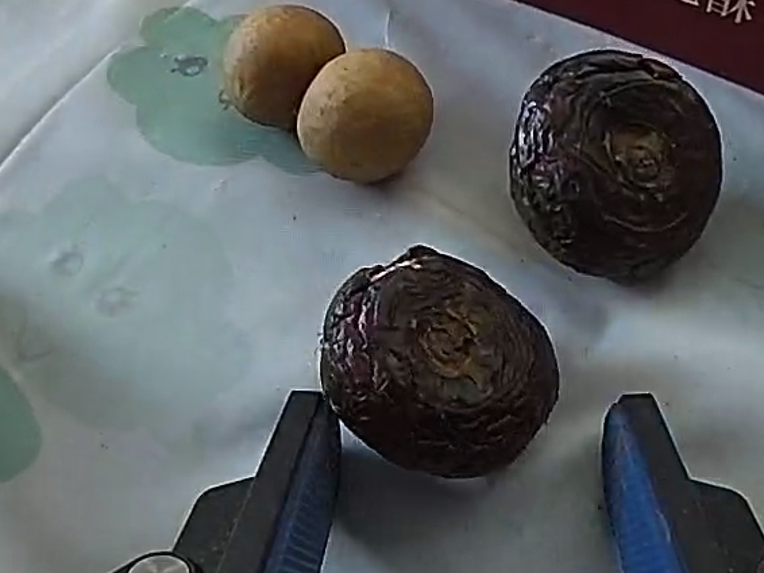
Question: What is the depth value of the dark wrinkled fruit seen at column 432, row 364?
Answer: Approximately 11.2 cm.

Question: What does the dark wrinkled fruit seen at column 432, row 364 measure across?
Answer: Approximately 3.5 cm.

